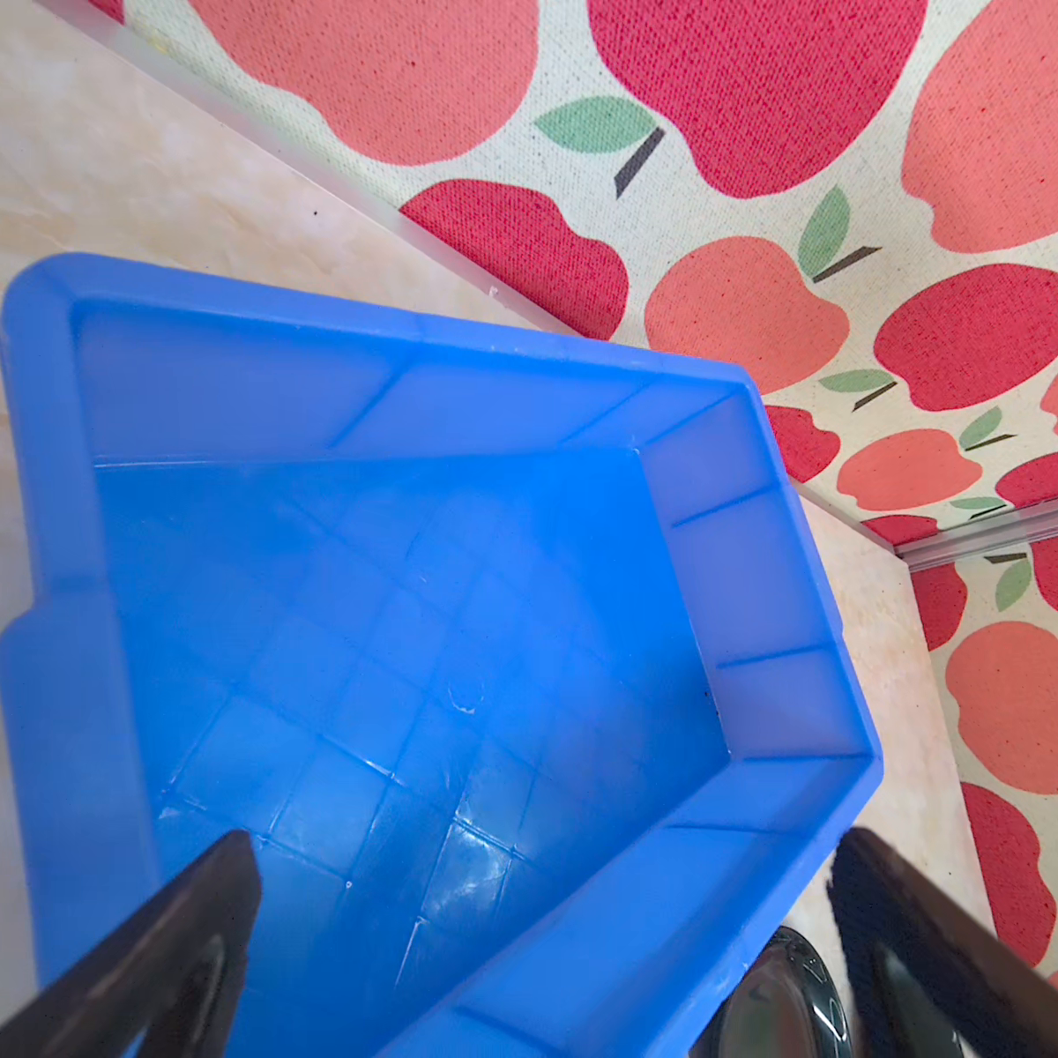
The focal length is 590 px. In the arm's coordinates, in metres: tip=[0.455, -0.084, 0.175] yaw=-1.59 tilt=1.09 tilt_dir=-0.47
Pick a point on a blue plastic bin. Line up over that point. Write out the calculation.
Blue plastic bin: at (428, 622)
Going straight down, the gripper lands at: (244, 846)
Error right in the picture ≈ 0.061 m
Error up in the picture ≈ 0.084 m
Picture right, in the arm's axes = (cos(yaw), sin(yaw)) = (cos(-1.59), sin(-1.59)) = (-0.019, -1.000)
Picture up, in the arm's axes = (-sin(yaw), cos(yaw)) = (1.000, -0.019)
Move = error right × picture right + error up × picture up = 0.061 × (-0.019, -1.000) + 0.084 × (1.000, -0.019) = (0.083, -0.063) m
Target = tip + move = (0.455, -0.084) + (0.083, -0.063) = (0.538, -0.147) m
Length of the move = √(0.083² + (-0.063)²) = 0.104 m
Lined up before moving (within 0.02 m)? 0.104 ≥ 0.02, so no
